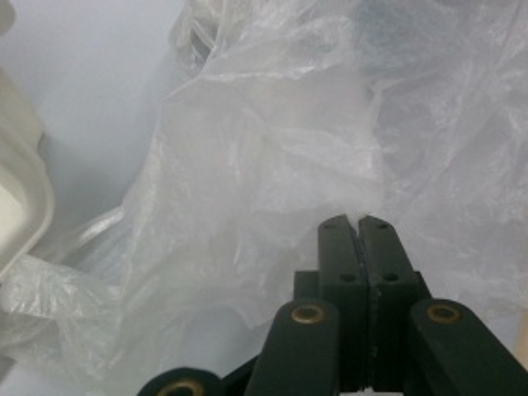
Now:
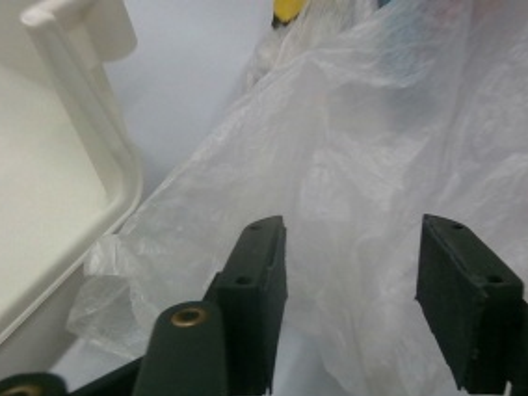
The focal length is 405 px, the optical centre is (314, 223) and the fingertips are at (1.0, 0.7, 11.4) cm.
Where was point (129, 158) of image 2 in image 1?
[27, 166]
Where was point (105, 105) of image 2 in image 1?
out of view
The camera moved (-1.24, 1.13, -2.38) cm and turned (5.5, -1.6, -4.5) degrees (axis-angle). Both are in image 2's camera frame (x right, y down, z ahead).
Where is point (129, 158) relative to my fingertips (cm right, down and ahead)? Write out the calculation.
In image 1: (27, 166)
Lens distortion: small
Without the rotation = (27, 166) rotated by (-5.5, 1.6, 4.5) degrees = (50, 185)
Shift in x = 50 - 129 = -79 px
Pixels from centre = 50 - 314 = -264 px
Depth = (focal length × move right - pixels from centre × move ahead) / shift = (405 × (-1.24) - (-264) × (-2.38)) / (-79) = (-502.2 - 628.32) / (-79) = -1130.52 / (-79) = 14.3 cm
Right of the camera = (x - centre x) × depth / focal length = (129 - 314) × 14.3 / 405 = -6.5 cm
Down from the camera = (y - centre y) × depth / focal length = (158 - 223) × 14.3 / 405 = -2.3 cm
Offset = (right, down, depth) - fingertips = (-6.5, -2.3, 14.3) - (1.0, 0.7, 11.4) = (-7.5, -3.0, 2.9) cm
Between the fingers? no
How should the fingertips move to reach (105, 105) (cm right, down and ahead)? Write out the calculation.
In image 1: out of view, so can't triangulate
Depth ≈ 12.8 cm
Right of the camera = (x - centre x) × depth / focal length = (105 - 314) × 12.8 / 405 = -6.6 cm
Down from the camera = (y - centre y) × depth / focal length = (105 - 223) × 12.8 / 405 = -3.7 cm
Offset = (right, down, depth) - fingertips = (-6.6, -3.7, 12.8) - (1.0, 0.7, 11.4) = (-7.6, -4.4, 1.4) cm
Between the fingers? no
